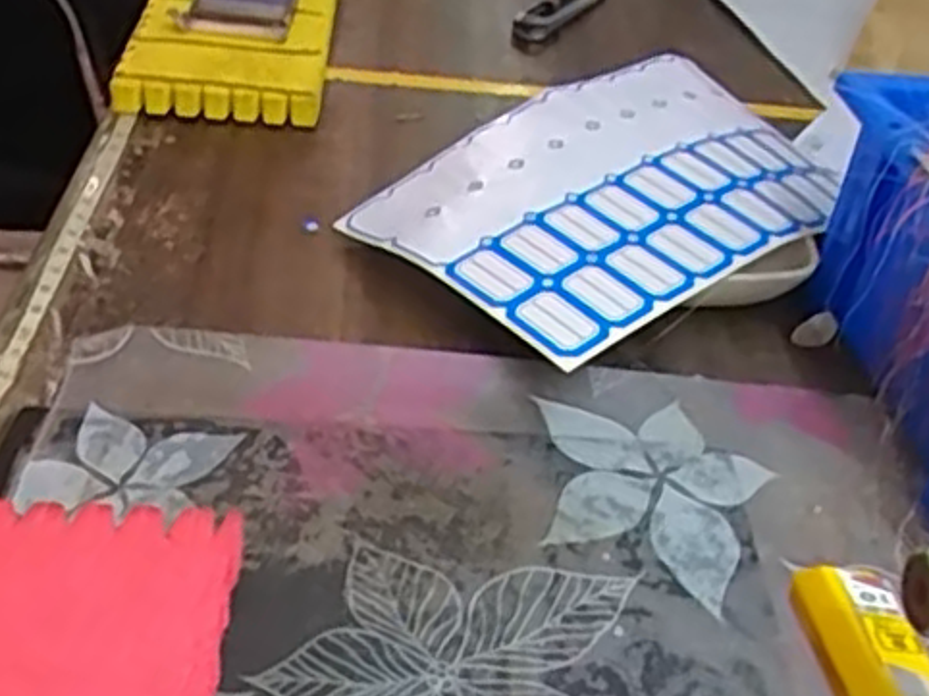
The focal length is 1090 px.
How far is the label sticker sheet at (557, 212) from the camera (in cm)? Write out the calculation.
Opposite edges: (335, 228), (840, 180)
Physical size ≈ 18.5 cm
Size in the image = sqrt((840 - 335)^2 + (228 - 180)^2) = 507 px
Depth = focal length * physical size / size in the image = 1090 * 18.5 / 507 = 39.8 cm
